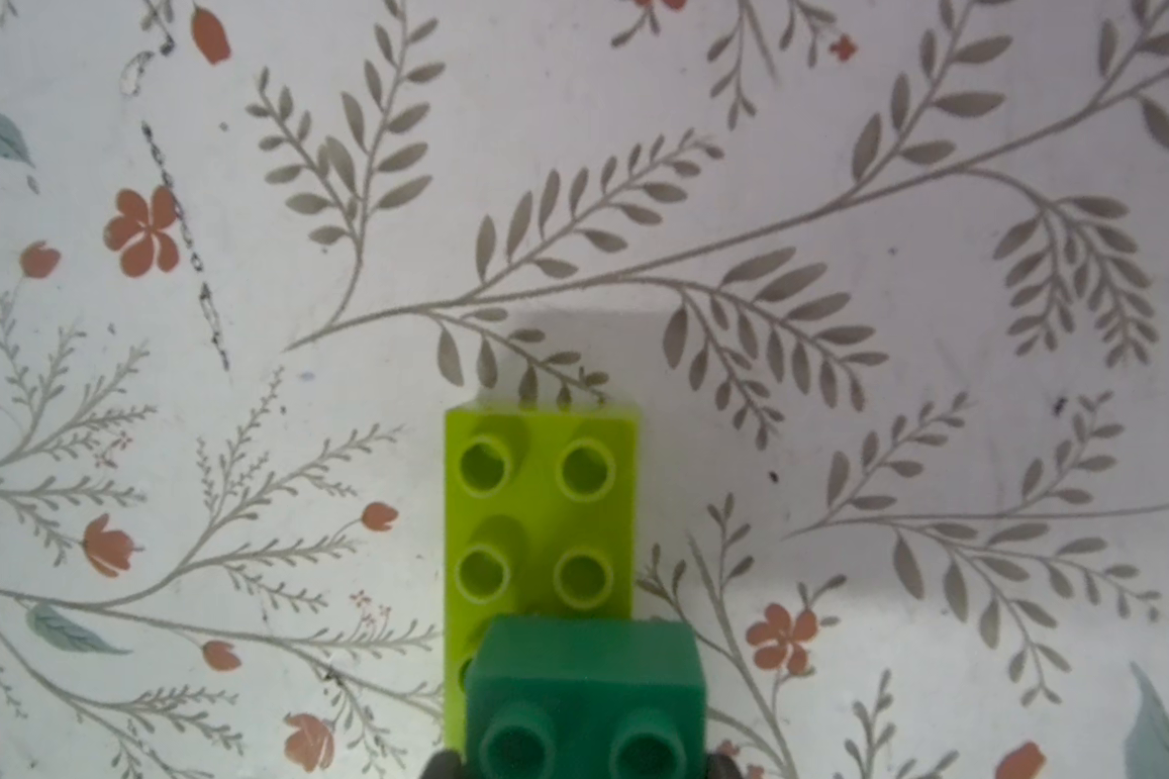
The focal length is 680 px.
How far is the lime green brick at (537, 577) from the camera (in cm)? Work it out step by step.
Actual size ≈ 3.0 cm
Edges: (446, 577), (631, 579)
Size in pixels = √((631 - 446)² + (579 - 577)²) = 185 px
Depth = focal length × actual size / size in pixels = 680 × 3.0 / 185 = 11.0 cm
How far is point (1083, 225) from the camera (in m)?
0.12
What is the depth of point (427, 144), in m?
0.13
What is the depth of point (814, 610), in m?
0.13
